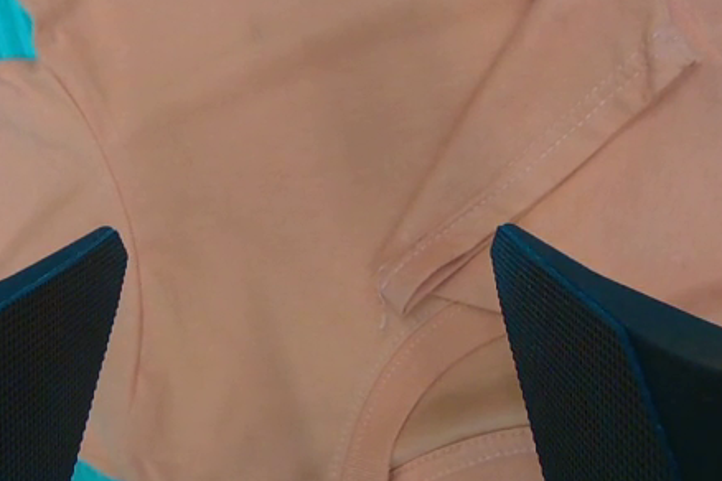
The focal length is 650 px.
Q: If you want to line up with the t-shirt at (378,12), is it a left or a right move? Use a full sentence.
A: To grasp the t-shirt at (378,12), the jaws have to slide right.
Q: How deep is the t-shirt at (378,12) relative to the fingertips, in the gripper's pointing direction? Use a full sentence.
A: Looking down the gripper's axis, the fingertips are behind the t-shirt at (378,12) by 0.146 m.
